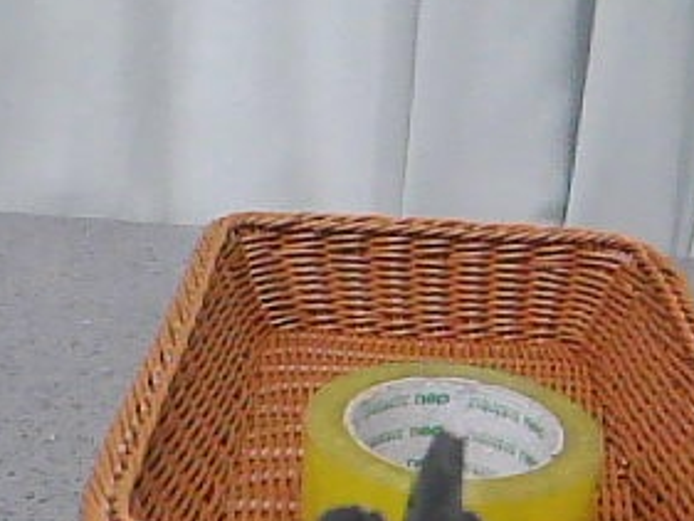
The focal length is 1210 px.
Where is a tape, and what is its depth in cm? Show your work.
Pixel: (534, 448)
Endpoints: (304, 441), (596, 479)
Apparent size = √((596 - 304)² + (479 - 441)²) = 294 px
Real size ≈ 10.2 cm
Depth = focal length × real size / apparent size = 1210 × 10.2 / 294 = 42.0 cm
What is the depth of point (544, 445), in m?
0.457
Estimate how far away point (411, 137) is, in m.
0.811
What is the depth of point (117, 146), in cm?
81.4
